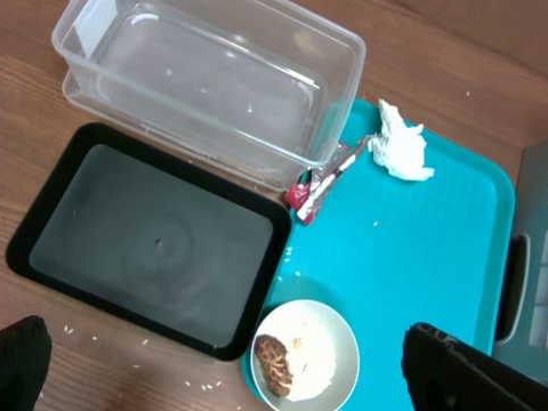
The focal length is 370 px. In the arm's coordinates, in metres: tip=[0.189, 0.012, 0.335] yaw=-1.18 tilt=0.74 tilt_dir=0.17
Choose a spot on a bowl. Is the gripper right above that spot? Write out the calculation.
Bowl: pixel (304, 317)
Where the gripper would land: (166, 312)
Error right in the image: about 0.160 m
Error up in the image: about -0.005 m
Image right, in the arm's axes = (cos(yaw), sin(yaw)) = (cos(-1.18), sin(-1.18)) = (0.381, -0.925)
Image up, in the arm's axes = (-sin(yaw), cos(yaw)) = (0.925, 0.381)
Move = error right * image right + error up * image up = 0.160 * (0.381, -0.925) + (-0.005) * (0.925, 0.381) = (0.056, -0.150) m
Target = tip + move = (0.189, 0.012) + (0.056, -0.150) = (0.245, -0.138) m
Length of the move = sqrt(0.056^2 + (-0.150)^2) = 0.160 m
Lined up (within 0.02 m)? 0.160 >= 0.02, so no
